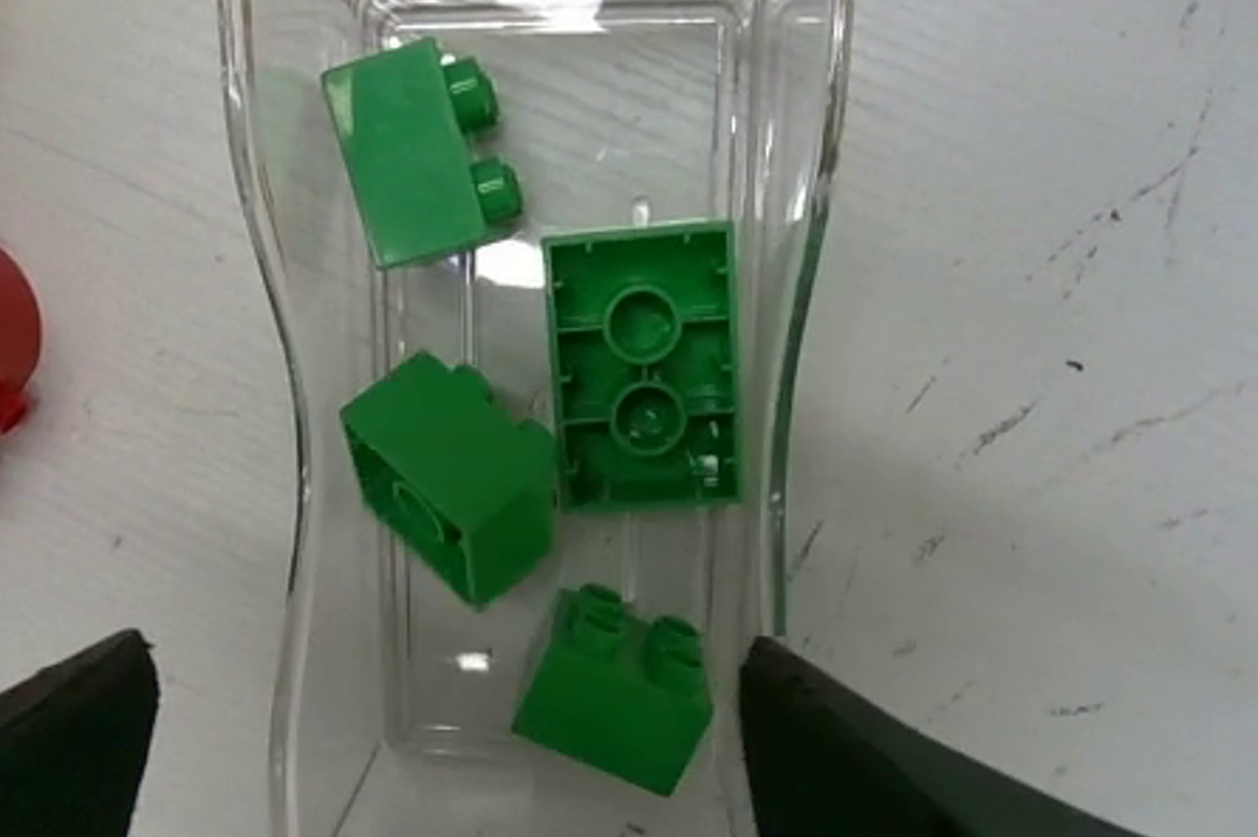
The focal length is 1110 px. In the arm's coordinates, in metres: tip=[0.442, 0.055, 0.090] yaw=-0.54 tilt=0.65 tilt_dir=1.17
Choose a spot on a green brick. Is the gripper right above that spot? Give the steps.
Green brick: pixel (453, 473)
Going straight down, the gripper lands at: (477, 582)
Error right in the picture ≈ -0.004 m
Error up in the picture ≈ 0.019 m
Picture right, in the arm's axes = (cos(yaw), sin(yaw)) = (cos(-0.54), sin(-0.54)) = (0.858, -0.514)
Picture up, in the arm's axes = (-sin(yaw), cos(yaw)) = (0.514, 0.858)
Move = error right × picture right + error up × picture up = -0.004 × (0.858, -0.514) + 0.019 × (0.514, 0.858) = (0.006, 0.018) m
New position = tip + move = (0.442, 0.055) + (0.006, 0.018) = (0.448, 0.073) m
Length of the move = √(0.006² + 0.018²) = 0.019 m
Lined up (within 0.02 m)? 0.019 < 0.02, so yes
